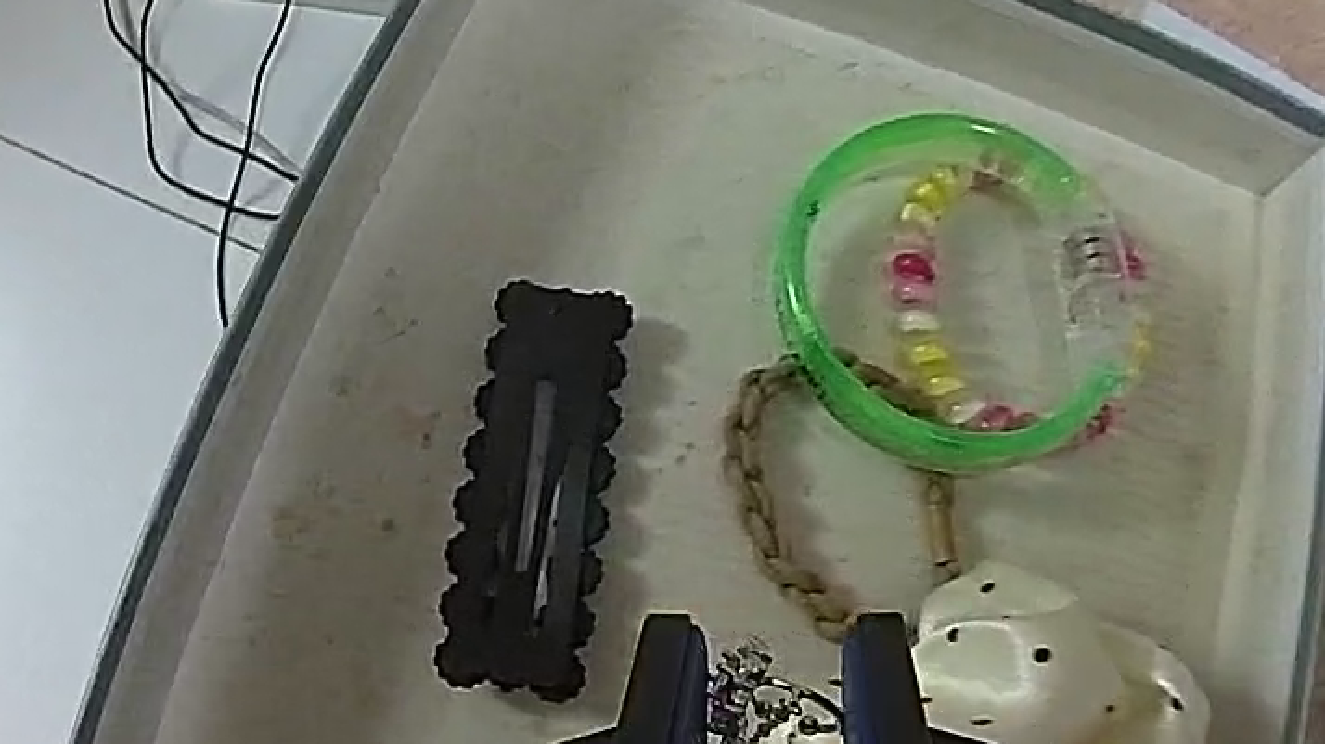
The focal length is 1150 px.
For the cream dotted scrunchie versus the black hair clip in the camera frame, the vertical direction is down.
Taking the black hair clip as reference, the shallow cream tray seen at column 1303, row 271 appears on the right side in the photo.
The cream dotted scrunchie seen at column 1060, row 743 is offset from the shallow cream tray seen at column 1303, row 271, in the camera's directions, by 3.2 inches left, 3.1 inches down and 3.4 inches back.
